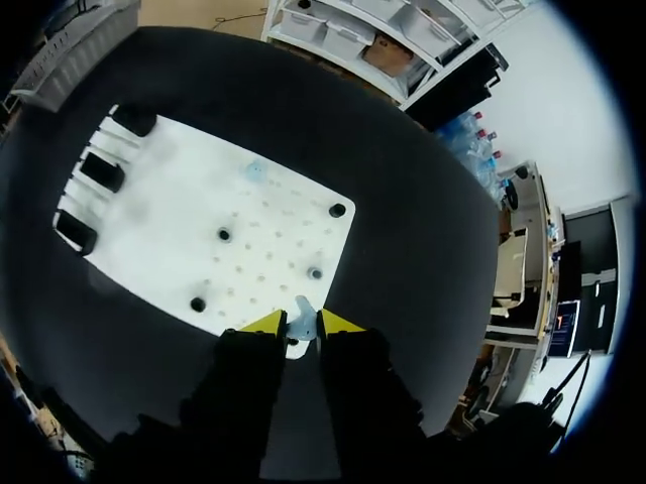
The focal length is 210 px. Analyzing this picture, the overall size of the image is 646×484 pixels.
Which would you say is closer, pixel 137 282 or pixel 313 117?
pixel 137 282

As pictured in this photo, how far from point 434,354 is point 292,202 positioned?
0.922ft

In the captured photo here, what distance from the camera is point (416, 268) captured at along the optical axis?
23.1 centimetres

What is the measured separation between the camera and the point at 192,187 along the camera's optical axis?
0.157 meters

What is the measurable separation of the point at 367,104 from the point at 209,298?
0.964 feet

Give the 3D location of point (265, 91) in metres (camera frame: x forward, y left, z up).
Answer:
(0.198, 0.050, 0.164)

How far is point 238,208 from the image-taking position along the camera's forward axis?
0.554 ft

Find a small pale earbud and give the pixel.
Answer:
[302,316]

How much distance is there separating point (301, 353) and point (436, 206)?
0.822 ft

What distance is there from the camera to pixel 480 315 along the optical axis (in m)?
0.282

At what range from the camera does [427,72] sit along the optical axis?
1011 millimetres

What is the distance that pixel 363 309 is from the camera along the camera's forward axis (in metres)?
0.202

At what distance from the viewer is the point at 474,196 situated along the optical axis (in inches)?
12.14

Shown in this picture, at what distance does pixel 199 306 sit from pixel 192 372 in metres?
0.074

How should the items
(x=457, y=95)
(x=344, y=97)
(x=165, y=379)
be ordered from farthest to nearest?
(x=457, y=95) > (x=344, y=97) > (x=165, y=379)

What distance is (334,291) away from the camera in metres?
0.194

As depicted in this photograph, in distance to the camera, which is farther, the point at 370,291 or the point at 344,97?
the point at 344,97

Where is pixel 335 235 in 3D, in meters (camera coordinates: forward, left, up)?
(0.195, -0.023, 0.000)
